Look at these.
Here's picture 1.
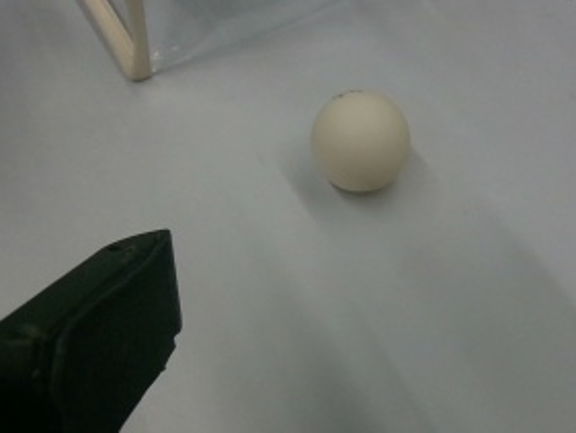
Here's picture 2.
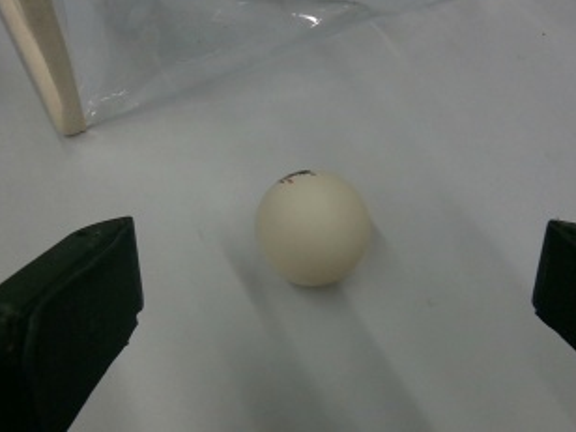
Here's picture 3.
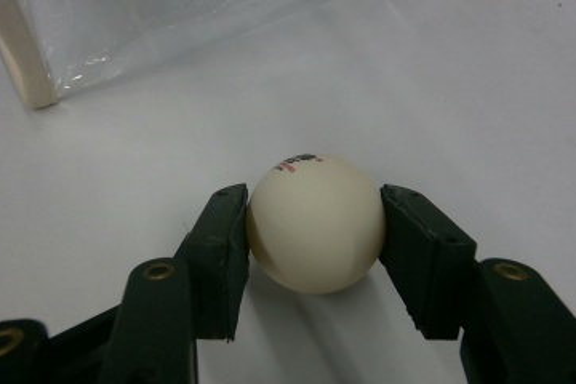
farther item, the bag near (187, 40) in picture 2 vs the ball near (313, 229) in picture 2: The bag
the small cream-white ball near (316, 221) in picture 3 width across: 1.2 in
